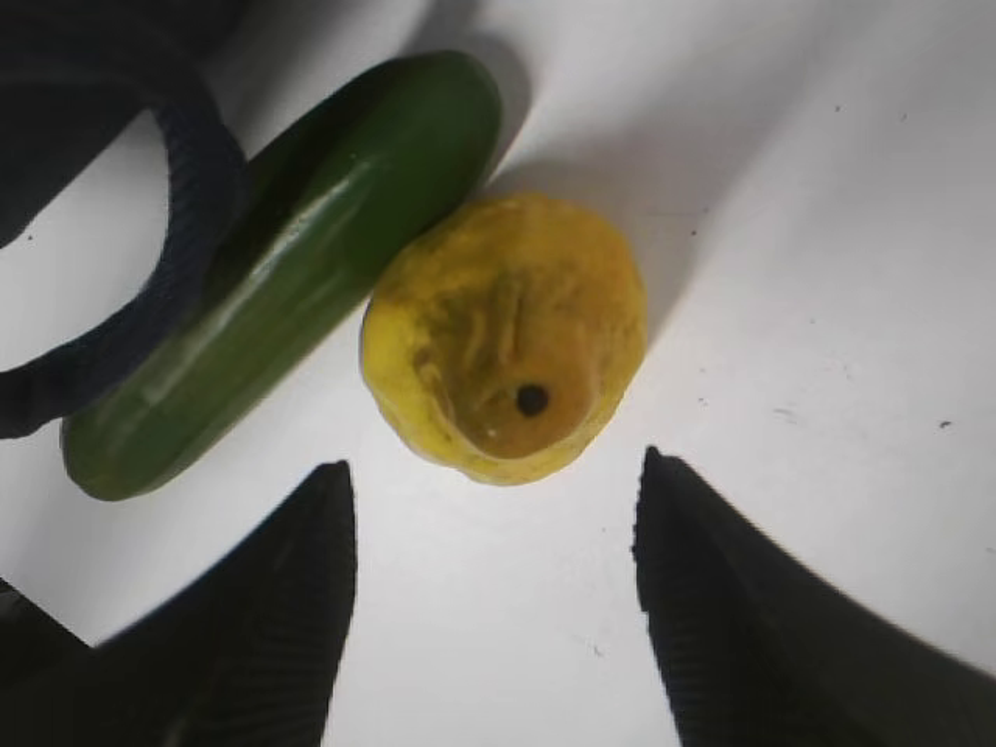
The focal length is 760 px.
[request] Work out how far left or right the cucumber seen at (287, 265) is from the claw.
[reply] 50 mm to the left, roughly.
[request] Work out how far left or right the pear seen at (508, 333) is from the claw.
[reply] 4 mm to the right, roughly.
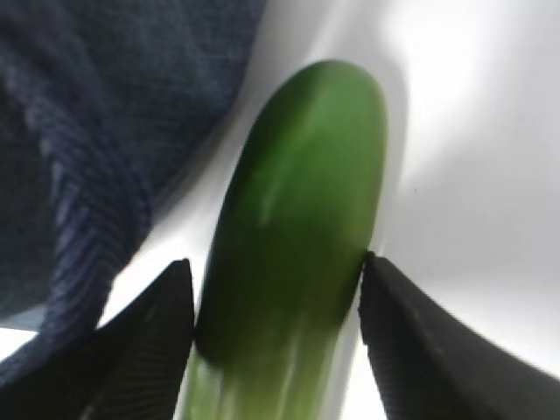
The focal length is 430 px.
[request] Work out how far left or right the cucumber seen at (297, 228) is from the claw.
[reply] 5 mm to the right, roughly.
